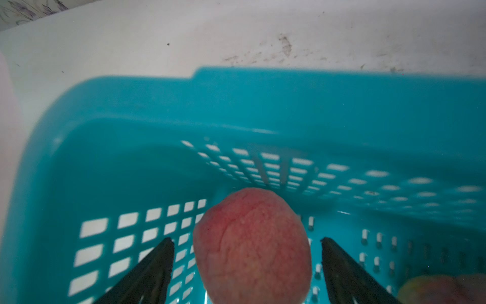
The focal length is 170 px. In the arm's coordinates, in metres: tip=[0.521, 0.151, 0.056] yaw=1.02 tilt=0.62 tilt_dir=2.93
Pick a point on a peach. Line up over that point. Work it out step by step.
Peach: pixel (252, 250)
Spot straight below the gripper: (245, 248)
Offset right in the picture: about 0.007 m
Offset up in the picture: about 0.006 m
Picture right, in the arm's axes = (cos(yaw), sin(yaw)) = (cos(1.02), sin(1.02)) = (0.523, 0.852)
Picture up, in the arm's axes = (-sin(yaw), cos(yaw)) = (-0.852, 0.523)
Move = offset right * picture right + offset up * picture up = 0.007 * (0.523, 0.852) + 0.006 * (-0.852, 0.523) = (-0.001, 0.009) m
Goal = tip + move = (0.521, 0.151) + (-0.001, 0.009) = (0.520, 0.160) m
Length of the move = sqrt((-0.001)^2 + 0.009^2) = 0.009 m
Lined up already (within 0.02 m)? 0.009 < 0.02, so yes
